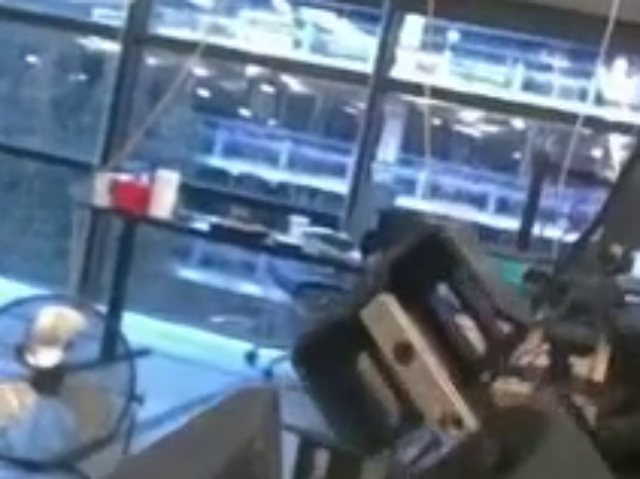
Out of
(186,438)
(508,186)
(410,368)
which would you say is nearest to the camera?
(186,438)

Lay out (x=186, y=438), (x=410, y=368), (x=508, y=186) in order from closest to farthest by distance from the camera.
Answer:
(x=186, y=438)
(x=410, y=368)
(x=508, y=186)

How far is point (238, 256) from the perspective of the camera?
4401mm

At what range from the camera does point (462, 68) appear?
4.626 metres

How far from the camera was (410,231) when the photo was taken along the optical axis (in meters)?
0.231

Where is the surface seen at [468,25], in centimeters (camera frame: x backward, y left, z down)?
(-462.4, -71.1, -101.2)

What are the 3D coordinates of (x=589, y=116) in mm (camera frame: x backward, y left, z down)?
(-4472, -1260, -573)

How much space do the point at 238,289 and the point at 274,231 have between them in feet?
0.988

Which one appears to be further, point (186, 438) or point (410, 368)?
point (410, 368)

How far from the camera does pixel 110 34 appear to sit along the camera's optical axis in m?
5.068

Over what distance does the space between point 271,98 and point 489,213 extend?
1.203m

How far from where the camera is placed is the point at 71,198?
16.730 feet

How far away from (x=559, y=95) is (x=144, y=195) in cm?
194.1

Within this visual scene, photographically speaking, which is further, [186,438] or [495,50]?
[495,50]

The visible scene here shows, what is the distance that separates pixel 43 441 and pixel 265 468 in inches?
133.23

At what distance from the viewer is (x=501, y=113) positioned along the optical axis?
4.578m

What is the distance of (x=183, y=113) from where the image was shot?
496.5 centimetres

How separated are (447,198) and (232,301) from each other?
1114 mm

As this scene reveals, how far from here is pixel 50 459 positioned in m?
3.296

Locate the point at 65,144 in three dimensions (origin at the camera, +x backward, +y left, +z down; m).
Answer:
(-5.114, 1.256, -0.477)

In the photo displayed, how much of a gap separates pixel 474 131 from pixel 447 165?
203mm

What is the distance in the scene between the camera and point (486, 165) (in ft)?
15.073
